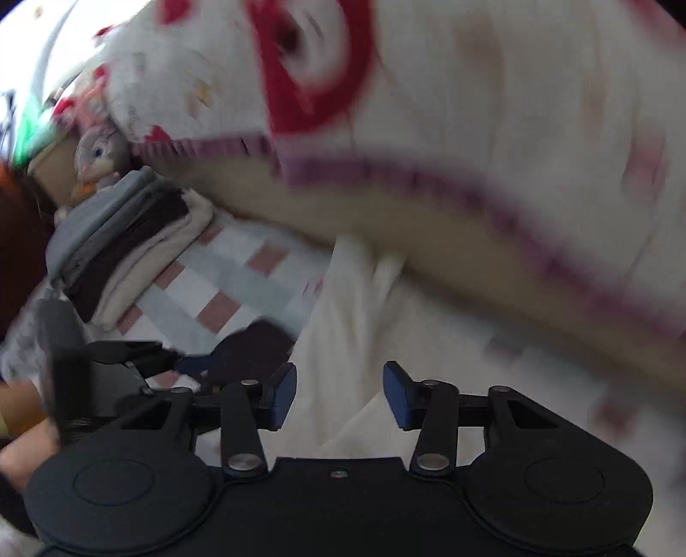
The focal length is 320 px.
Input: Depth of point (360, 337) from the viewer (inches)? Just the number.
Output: 15.0
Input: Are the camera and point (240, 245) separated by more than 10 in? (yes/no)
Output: Yes.
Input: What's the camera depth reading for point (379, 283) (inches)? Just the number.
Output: 15.8
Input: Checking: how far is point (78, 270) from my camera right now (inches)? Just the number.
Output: 19.4
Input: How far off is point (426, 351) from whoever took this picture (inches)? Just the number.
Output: 14.6
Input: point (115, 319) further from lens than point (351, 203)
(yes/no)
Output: Yes.
